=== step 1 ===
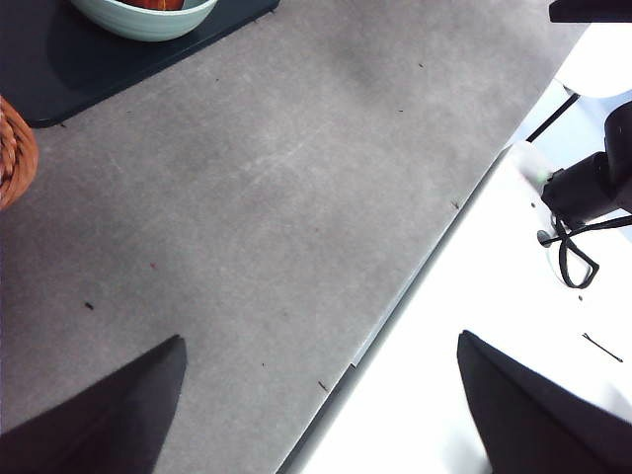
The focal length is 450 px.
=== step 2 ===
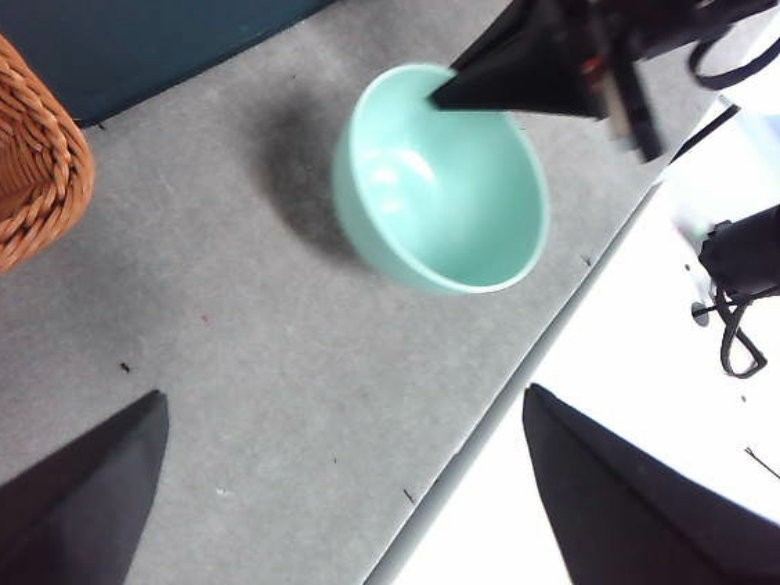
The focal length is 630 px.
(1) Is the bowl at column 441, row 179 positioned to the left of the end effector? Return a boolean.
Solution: False
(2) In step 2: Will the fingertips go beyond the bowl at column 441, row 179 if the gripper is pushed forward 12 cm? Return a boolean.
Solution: False
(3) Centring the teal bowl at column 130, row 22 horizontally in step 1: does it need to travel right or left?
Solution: Right
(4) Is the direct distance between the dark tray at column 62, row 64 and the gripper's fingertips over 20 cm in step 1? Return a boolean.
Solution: True
